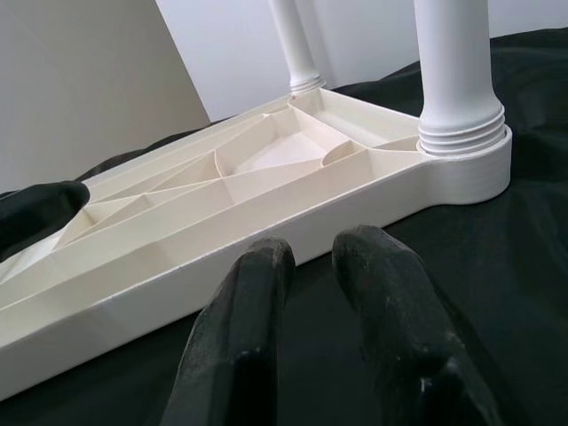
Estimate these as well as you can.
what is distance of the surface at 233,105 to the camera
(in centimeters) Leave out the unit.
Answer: 68.4
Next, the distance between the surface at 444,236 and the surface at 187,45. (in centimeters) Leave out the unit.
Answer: 62.0
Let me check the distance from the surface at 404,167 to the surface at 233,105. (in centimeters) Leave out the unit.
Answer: 53.7
